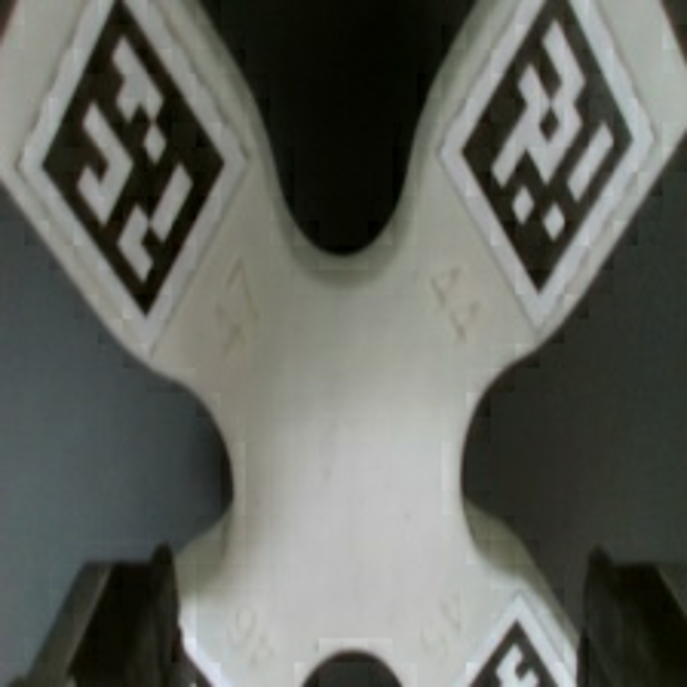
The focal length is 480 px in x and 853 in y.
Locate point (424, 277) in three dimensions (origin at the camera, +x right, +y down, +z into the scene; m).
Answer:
(0.013, -0.006, 0.079)

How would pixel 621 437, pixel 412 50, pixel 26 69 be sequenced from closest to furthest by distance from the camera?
pixel 26 69
pixel 412 50
pixel 621 437

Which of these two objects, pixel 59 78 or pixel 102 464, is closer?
pixel 59 78

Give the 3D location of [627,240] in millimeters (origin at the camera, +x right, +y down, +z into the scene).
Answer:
(70, -14, 122)

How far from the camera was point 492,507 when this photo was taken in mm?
134

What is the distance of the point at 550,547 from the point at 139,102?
121mm

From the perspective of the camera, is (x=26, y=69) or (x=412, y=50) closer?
(x=26, y=69)

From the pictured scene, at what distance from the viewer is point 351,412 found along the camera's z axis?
0.083m

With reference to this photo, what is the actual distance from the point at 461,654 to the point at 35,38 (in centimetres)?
9.2

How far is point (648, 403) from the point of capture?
130 mm

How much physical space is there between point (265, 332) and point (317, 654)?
0.036 meters

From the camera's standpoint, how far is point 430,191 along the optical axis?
0.252 ft

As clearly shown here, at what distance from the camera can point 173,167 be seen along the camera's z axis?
74mm

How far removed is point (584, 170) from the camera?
77 millimetres

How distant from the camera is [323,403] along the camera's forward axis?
82 millimetres

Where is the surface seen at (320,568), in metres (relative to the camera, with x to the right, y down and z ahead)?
(-0.005, 0.024, 0.088)

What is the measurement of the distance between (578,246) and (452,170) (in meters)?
0.022

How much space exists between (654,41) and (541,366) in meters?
0.060

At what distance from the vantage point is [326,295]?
7.9 centimetres

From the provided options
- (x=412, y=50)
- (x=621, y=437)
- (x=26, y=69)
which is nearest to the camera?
(x=26, y=69)

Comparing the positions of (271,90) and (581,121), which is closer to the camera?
(581,121)

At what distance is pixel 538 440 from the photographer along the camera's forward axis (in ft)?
0.428
